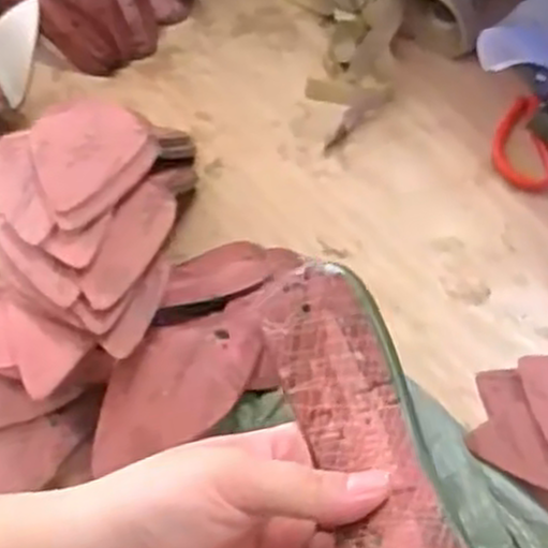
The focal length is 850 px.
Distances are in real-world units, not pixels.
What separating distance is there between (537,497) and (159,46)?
1.877ft

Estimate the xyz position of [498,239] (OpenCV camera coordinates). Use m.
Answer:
(0.193, -0.030, 0.725)

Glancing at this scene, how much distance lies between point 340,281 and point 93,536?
5.48 inches

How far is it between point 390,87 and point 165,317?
1.045 ft

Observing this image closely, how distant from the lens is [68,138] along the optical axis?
659 mm

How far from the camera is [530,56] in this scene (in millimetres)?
757

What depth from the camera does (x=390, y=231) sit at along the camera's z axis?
2.445 ft

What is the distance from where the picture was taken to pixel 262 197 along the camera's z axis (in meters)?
0.78

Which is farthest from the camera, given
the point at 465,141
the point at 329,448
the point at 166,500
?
the point at 465,141

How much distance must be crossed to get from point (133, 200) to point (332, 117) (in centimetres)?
23.7

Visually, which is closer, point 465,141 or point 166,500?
point 166,500

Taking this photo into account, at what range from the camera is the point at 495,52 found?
76.9 centimetres

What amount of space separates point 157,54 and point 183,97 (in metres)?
0.06

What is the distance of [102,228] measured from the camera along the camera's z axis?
618 millimetres

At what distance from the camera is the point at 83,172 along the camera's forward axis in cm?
64.6

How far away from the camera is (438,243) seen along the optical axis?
2.404 feet

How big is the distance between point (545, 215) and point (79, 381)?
40.6 cm

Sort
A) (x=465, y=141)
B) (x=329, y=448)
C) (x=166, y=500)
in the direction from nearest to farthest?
(x=166, y=500) < (x=329, y=448) < (x=465, y=141)

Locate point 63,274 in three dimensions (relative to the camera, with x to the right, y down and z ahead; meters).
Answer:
(-0.138, 0.002, 0.608)

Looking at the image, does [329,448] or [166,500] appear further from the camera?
[329,448]

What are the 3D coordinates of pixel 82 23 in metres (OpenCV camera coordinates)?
(-0.170, -0.226, 0.849)

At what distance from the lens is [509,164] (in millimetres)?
756
